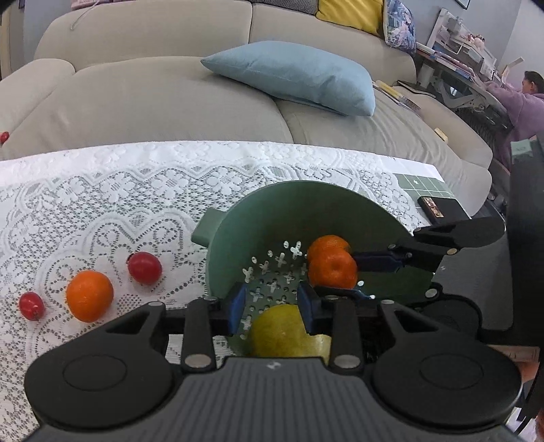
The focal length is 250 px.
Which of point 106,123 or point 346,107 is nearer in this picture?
point 106,123

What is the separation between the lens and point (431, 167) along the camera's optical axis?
0.577 metres

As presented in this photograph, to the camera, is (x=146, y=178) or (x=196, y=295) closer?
(x=196, y=295)

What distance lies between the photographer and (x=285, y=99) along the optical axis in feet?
1.966

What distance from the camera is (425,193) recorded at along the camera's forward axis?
1.511 feet

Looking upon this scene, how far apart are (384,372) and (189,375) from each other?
1.98 inches

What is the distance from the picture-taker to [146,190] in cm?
29.8

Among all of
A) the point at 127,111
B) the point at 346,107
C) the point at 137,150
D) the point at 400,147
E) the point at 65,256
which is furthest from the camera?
the point at 400,147

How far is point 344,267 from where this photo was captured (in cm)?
20.2

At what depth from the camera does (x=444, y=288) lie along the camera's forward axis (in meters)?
0.113

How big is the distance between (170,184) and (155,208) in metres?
0.048

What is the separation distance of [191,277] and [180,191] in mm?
125

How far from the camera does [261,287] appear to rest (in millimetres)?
248

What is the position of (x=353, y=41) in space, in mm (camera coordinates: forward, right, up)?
(940, 384, 898)

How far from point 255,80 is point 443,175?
2.147ft

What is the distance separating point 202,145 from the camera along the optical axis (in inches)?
15.18

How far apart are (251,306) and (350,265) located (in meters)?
0.100

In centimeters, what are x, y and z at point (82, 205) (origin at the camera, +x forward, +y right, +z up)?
(25.7, -24.6, 2.7)

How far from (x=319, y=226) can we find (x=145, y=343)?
0.225 m

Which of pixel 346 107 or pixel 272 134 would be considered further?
pixel 346 107

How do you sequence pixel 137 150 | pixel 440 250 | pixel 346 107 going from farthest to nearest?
pixel 346 107 > pixel 137 150 > pixel 440 250

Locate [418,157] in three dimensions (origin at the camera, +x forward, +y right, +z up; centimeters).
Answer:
(61.9, 41.2, 19.9)

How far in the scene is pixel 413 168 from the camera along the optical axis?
52.8 centimetres
